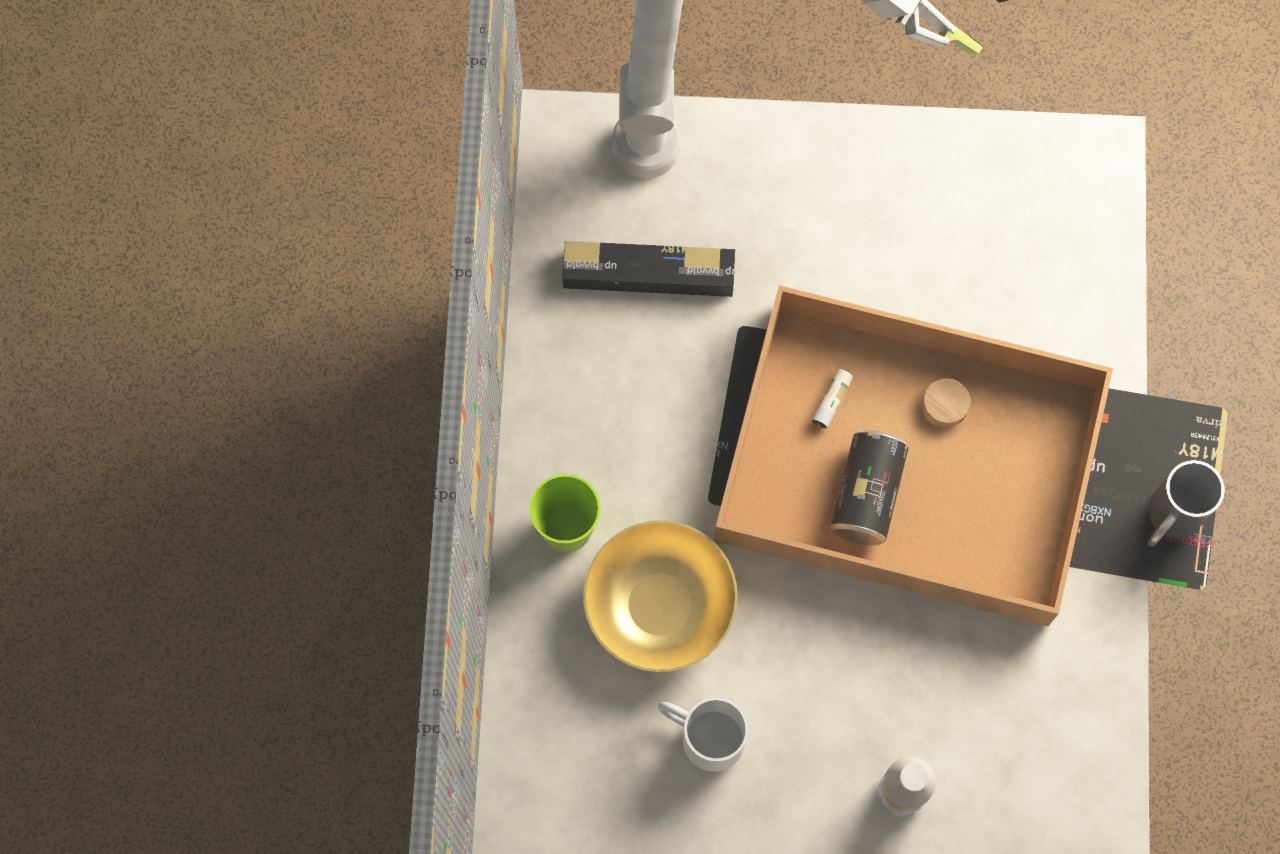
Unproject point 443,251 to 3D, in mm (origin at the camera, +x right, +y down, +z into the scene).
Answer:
(-301, -269, 3838)

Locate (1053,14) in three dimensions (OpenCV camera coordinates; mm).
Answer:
(651, -649, 3942)

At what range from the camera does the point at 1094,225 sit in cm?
303.5

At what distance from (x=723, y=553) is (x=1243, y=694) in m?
1.137

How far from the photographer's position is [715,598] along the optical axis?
2893 millimetres

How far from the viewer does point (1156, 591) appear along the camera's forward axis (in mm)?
3696

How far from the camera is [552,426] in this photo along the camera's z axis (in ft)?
9.739

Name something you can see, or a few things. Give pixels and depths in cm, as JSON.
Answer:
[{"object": "battery", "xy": [832, 398], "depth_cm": 295.3}, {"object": "bottle", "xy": [906, 786], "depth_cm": 272.7}]

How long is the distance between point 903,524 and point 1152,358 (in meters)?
1.001

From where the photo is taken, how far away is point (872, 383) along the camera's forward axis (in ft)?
9.775

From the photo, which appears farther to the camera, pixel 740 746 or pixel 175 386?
pixel 175 386

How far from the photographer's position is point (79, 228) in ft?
12.624

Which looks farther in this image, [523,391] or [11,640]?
[11,640]

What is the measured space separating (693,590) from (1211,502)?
60.6 cm

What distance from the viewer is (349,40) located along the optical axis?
3931 mm

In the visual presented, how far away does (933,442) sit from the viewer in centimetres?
296.0

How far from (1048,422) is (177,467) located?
4.634 feet

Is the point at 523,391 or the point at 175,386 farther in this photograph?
the point at 175,386
